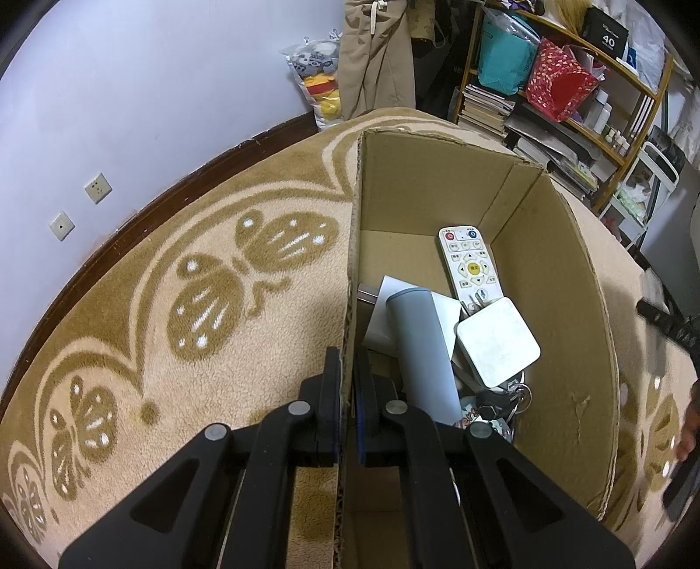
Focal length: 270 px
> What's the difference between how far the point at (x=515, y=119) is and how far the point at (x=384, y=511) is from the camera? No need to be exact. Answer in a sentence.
Along the depth axis, the point at (x=515, y=119) lies beyond the point at (x=384, y=511) by 59 centimeters.
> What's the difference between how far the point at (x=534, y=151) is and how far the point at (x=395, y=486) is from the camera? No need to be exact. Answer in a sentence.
Along the depth axis, the point at (x=534, y=151) lies beyond the point at (x=395, y=486) by 60 centimeters.
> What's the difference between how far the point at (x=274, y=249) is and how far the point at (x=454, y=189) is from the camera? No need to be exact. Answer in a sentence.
Along the depth axis, the point at (x=274, y=249) lies beyond the point at (x=454, y=189) by 7 centimeters.
